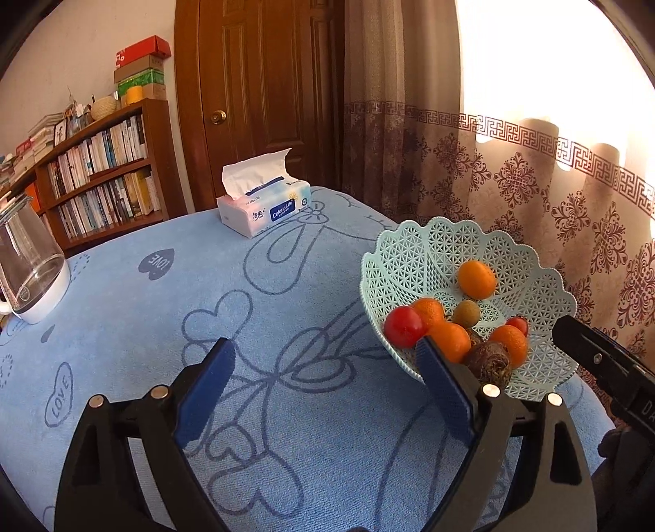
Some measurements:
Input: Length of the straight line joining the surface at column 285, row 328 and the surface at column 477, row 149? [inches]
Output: 23.5 inches.
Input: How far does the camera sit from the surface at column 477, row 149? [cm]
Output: 48.3 centimetres.
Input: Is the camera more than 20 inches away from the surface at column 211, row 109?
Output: Yes.
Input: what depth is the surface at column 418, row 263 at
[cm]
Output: 25.8 centimetres.
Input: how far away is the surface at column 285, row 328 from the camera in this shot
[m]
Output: 0.219 metres.
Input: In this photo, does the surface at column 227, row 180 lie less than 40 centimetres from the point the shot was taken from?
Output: Yes.
